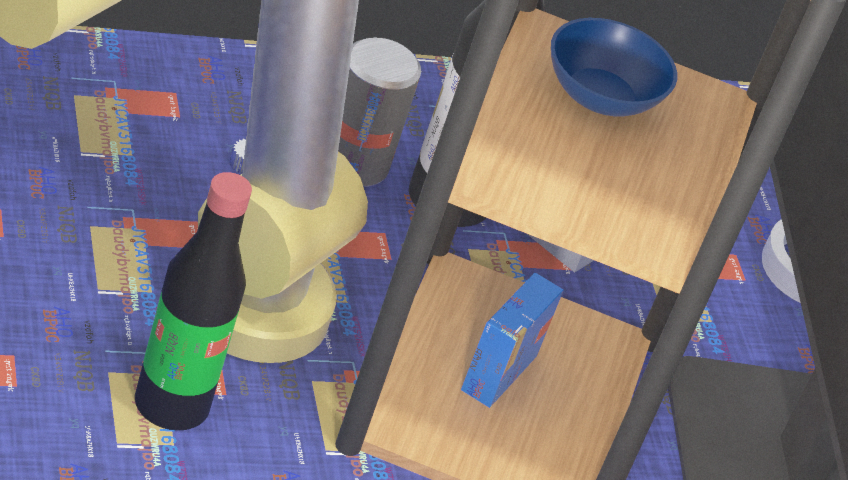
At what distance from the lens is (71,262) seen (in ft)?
6.83

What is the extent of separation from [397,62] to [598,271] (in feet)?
0.84

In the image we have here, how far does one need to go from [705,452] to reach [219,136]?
51.1 centimetres

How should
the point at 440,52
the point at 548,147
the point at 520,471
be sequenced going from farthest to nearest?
the point at 440,52
the point at 520,471
the point at 548,147

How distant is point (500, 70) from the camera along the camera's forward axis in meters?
1.94

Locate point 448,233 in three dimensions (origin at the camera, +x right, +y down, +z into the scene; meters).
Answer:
(0.021, -0.006, 2.164)

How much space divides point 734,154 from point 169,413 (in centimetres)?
47.5

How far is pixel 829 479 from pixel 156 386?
0.57m

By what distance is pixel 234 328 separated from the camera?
2027mm

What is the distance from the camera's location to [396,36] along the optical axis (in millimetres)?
3657

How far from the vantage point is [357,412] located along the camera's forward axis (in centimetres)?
197.0

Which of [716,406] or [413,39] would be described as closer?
[716,406]

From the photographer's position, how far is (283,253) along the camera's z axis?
196.5cm

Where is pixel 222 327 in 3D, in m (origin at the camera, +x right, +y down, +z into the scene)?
(-0.151, 0.065, 1.909)

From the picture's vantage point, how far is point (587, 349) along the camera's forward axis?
2.14m

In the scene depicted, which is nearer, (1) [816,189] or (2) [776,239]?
(1) [816,189]

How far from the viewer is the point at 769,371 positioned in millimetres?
2185
